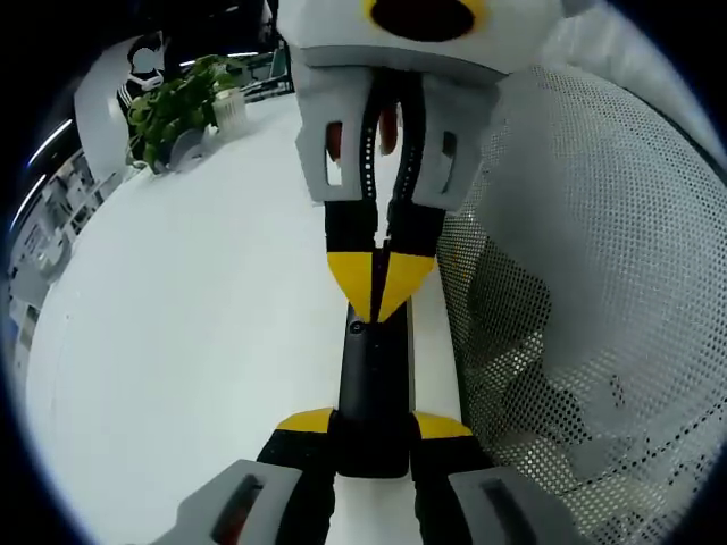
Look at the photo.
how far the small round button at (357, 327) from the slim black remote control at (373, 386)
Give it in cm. 3.8 cm
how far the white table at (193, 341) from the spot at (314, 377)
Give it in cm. 10.4 cm
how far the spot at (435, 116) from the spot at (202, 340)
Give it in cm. 20.0 cm
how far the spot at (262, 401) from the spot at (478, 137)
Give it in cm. 18.0 cm
